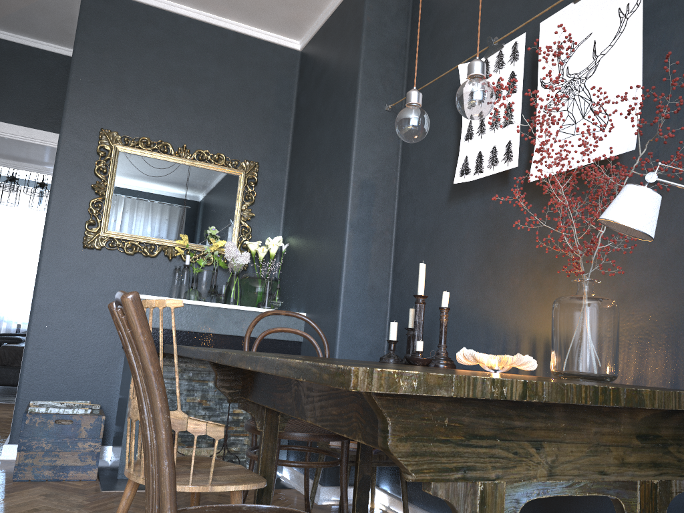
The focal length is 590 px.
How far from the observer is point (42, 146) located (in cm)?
488

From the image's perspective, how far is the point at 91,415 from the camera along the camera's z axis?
3043 mm

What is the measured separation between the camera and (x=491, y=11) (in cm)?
276

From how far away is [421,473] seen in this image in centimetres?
97

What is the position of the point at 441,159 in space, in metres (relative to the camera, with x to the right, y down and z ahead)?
(0.50, -0.53, 2.98)

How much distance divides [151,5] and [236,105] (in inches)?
33.0

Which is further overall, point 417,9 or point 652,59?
point 417,9

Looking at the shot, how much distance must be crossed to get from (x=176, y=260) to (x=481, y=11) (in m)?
2.36

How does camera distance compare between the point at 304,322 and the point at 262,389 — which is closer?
the point at 262,389

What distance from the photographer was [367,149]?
3.30m

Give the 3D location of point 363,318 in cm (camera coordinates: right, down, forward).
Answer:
(12, 28, 318)

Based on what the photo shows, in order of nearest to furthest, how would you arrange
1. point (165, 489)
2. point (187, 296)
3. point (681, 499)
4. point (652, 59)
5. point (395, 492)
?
point (165, 489), point (681, 499), point (652, 59), point (395, 492), point (187, 296)

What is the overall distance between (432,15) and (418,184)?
3.17ft

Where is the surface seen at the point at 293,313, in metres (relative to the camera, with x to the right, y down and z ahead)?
(-0.22, 0.22, 2.72)

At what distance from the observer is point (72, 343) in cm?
357

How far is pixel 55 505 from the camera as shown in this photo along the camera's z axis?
2536mm

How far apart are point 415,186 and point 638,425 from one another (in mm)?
2141

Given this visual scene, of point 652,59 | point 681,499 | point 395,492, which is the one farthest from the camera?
point 395,492

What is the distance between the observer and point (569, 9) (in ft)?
7.05

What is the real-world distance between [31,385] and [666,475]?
3.36 m

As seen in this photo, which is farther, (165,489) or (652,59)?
(652,59)

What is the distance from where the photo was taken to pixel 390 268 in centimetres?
328

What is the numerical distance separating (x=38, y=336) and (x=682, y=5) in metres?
3.52
